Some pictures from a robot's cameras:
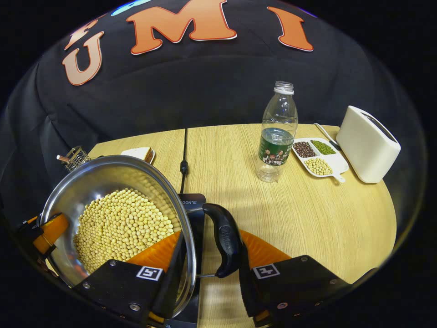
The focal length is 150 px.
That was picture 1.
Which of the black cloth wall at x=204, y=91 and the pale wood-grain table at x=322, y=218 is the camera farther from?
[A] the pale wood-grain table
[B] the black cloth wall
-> [B] the black cloth wall
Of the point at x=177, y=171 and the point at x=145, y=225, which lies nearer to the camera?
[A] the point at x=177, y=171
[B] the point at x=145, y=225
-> [B] the point at x=145, y=225
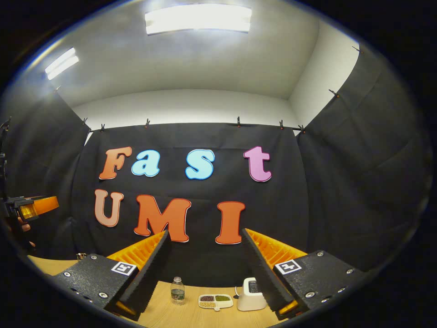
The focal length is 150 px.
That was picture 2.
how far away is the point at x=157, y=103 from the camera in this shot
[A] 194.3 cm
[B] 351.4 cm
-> [A] 194.3 cm
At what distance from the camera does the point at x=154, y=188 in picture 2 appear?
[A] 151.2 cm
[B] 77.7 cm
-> [B] 77.7 cm
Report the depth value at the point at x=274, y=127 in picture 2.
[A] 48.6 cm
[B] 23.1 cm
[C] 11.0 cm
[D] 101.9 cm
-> [D] 101.9 cm
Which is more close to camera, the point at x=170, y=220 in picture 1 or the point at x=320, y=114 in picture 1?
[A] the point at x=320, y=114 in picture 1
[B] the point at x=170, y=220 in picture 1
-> [B] the point at x=170, y=220 in picture 1
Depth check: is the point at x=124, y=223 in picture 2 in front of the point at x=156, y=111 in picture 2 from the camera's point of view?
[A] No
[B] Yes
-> [B] Yes
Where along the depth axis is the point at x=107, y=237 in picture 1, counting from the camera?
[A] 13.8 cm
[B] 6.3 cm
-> [A] 13.8 cm
